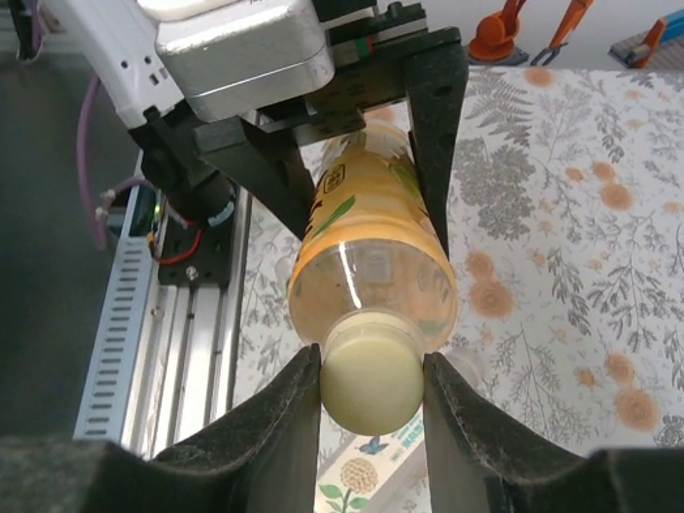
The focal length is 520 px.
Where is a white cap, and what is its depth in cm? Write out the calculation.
Location: (372, 350)
Edges: (370, 435), (374, 311)
Size in pixels = √((374 − 370)² + (435 − 311)²) = 124 px
Physical size ≈ 3.5 cm
Distance from the camera = focal length × physical size ÷ size in pixels = 520 × 3.5 ÷ 124 = 14.7 cm
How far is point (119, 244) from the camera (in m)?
0.539
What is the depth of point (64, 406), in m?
0.456
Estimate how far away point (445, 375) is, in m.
0.121
